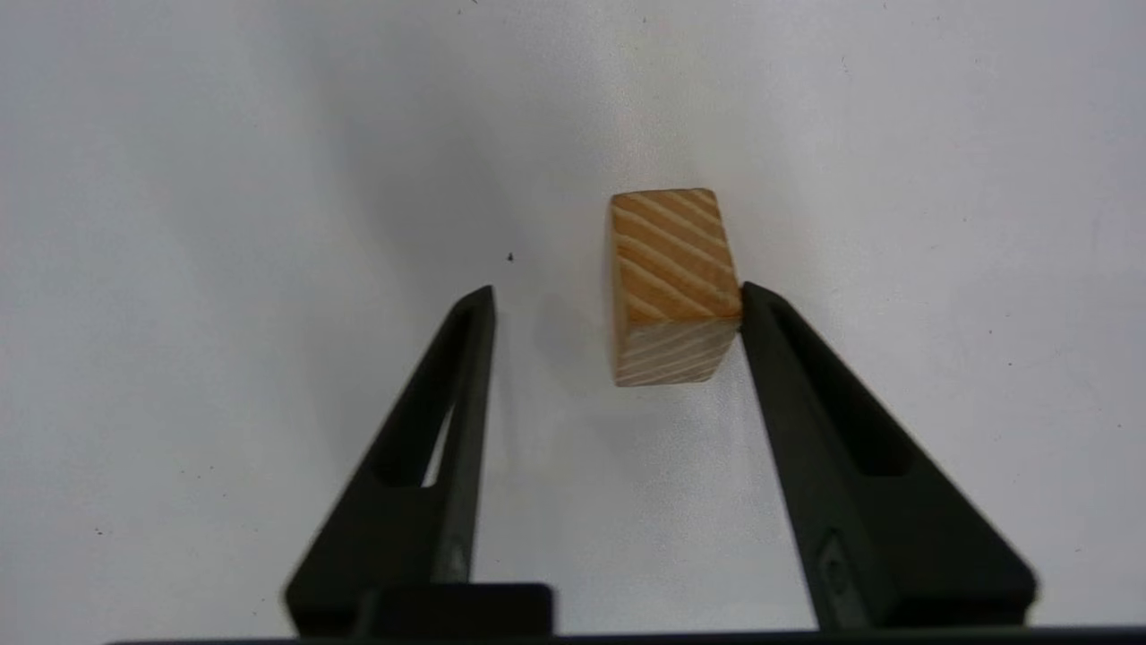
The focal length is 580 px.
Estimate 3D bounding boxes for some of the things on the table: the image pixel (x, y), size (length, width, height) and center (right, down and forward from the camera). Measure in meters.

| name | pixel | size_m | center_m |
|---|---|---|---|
| wooden block | [677, 300] | [0.046, 0.026, 0.025] | [0.021, -0.006, 0.130] |

